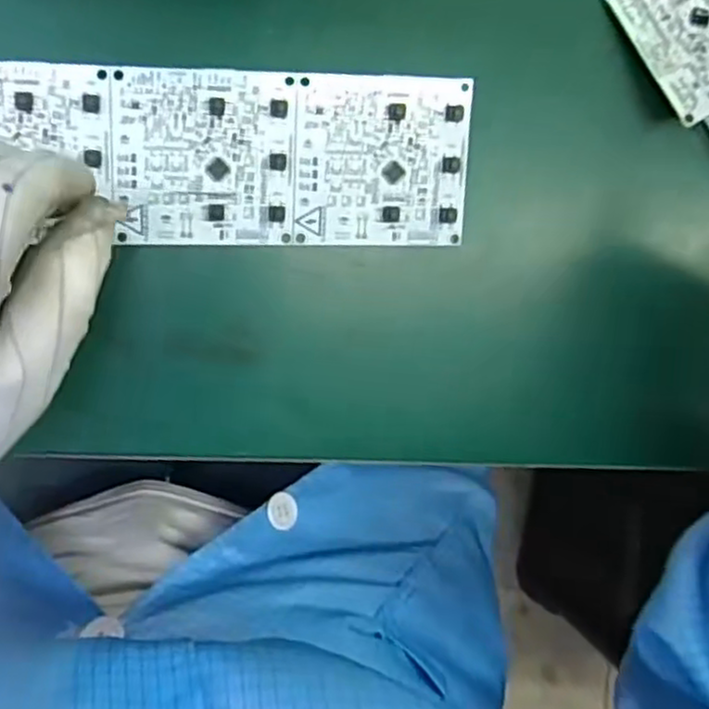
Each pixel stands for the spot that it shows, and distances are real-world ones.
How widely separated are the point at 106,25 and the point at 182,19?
34 millimetres

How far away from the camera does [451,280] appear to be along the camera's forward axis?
1.544ft

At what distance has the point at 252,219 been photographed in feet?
0.92

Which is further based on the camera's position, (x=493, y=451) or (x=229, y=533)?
(x=493, y=451)

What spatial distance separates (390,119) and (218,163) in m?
0.07

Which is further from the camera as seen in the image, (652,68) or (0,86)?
(652,68)

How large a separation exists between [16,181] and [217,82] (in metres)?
0.10

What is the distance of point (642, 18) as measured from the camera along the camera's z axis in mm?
307

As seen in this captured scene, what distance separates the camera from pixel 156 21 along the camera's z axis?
303mm

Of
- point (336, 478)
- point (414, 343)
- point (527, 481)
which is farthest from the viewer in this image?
point (527, 481)

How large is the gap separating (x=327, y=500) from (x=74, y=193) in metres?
0.26

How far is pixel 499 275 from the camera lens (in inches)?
17.73

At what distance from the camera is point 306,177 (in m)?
0.28

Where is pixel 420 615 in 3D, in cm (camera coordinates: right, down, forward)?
(3.4, 14.2, 41.3)

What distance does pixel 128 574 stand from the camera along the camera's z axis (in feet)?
1.15

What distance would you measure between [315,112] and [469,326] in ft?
0.74

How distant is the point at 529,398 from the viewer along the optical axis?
446 mm

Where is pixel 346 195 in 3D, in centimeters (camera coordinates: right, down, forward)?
(-0.4, -6.5, 28.8)

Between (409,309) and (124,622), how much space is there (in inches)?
10.61

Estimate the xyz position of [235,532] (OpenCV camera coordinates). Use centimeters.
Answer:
(-6.2, 9.1, 37.5)

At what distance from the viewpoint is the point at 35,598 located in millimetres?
311

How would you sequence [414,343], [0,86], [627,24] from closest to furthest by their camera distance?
[0,86] → [627,24] → [414,343]
